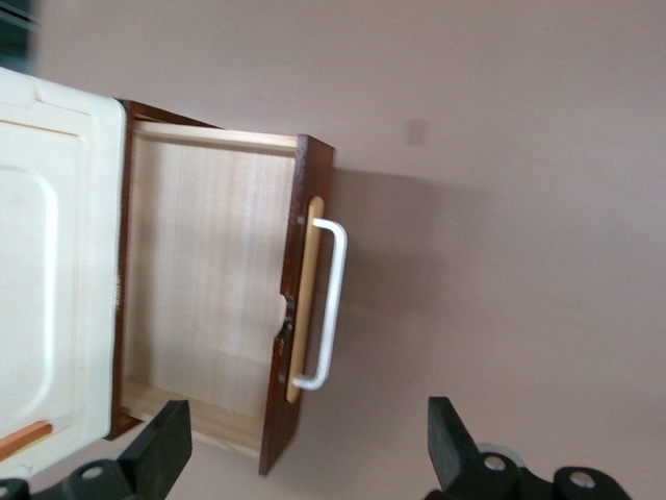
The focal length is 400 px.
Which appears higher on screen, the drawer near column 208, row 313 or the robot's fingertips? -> the drawer near column 208, row 313
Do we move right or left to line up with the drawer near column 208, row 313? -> left
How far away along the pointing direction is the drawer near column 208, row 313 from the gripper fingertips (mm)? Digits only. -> 279
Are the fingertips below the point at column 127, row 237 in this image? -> yes
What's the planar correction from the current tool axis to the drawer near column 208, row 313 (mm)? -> 128 to the left, then 58 down
